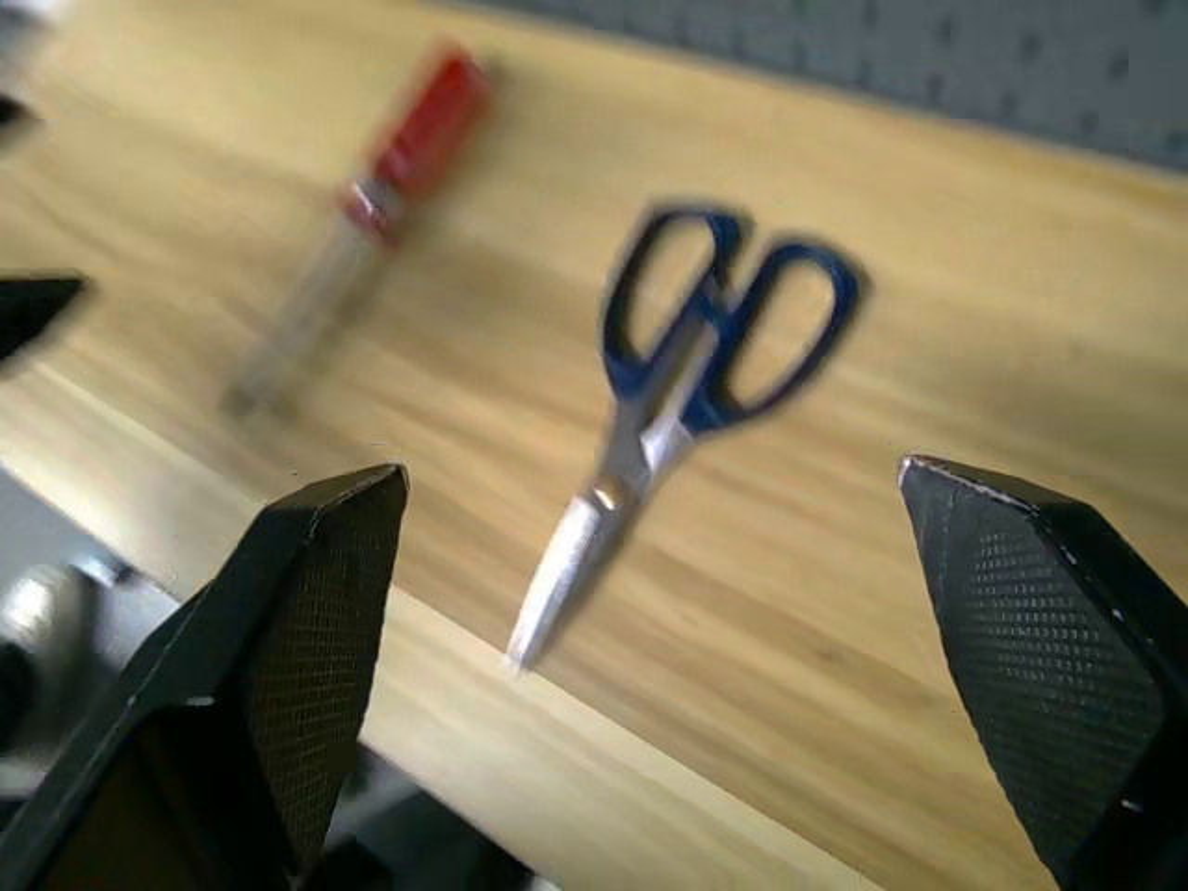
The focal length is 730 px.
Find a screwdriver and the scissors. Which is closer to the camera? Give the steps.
Screwdriver: pixel (414, 153), depth ≈ 31.3 cm
Scissors: pixel (674, 400), depth ≈ 25.4 cm
Compare the depths: 25.4 < 31.3
Closer to the camera: scissors
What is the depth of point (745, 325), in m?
0.255
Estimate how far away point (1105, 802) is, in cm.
6.3
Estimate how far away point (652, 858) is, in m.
0.218
